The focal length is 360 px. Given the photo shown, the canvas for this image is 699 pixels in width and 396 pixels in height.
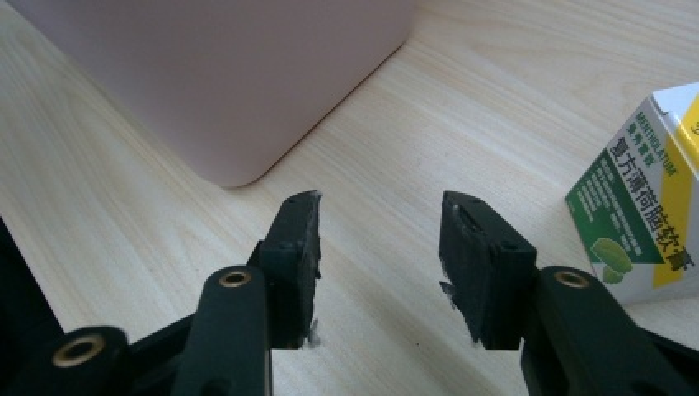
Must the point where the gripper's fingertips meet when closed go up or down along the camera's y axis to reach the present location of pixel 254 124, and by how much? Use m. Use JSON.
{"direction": "up", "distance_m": 0.037}

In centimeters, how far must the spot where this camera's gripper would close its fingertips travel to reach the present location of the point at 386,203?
4.8

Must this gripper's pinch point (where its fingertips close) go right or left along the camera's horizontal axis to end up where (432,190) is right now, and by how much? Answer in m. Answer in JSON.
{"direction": "right", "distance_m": 0.028}

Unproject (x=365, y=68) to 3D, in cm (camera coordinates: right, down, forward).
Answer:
(0.8, -6.7, 18.5)

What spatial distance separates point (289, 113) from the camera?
161 mm

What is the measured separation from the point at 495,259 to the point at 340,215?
0.096 m

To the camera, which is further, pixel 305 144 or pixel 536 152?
pixel 305 144

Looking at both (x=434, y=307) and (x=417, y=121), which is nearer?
(x=434, y=307)

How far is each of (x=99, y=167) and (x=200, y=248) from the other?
0.087m

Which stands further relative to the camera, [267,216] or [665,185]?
[267,216]

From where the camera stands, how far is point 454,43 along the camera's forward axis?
19.8 cm

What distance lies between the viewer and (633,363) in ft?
0.158

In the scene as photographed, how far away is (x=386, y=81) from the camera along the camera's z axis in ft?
0.632

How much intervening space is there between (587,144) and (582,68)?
46 mm

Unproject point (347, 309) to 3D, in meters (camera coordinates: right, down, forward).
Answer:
(-0.001, 0.044, 0.142)

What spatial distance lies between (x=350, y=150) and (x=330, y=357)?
93mm

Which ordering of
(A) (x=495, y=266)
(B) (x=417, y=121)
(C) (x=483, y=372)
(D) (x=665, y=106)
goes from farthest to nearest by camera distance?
(B) (x=417, y=121), (C) (x=483, y=372), (D) (x=665, y=106), (A) (x=495, y=266)

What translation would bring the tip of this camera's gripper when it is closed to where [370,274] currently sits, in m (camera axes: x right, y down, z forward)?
(0.000, 0.025, 0.034)

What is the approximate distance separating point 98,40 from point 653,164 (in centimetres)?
15.2

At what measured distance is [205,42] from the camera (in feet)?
0.368

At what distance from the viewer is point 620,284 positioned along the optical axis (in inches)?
4.68

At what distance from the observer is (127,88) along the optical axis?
0.354ft

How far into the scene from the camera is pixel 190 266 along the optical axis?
0.161m

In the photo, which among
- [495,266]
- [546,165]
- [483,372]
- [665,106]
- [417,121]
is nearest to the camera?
[495,266]

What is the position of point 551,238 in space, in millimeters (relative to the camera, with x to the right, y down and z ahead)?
(80, 16, 142)

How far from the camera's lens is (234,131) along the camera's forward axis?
143 mm

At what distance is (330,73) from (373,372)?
0.128 metres
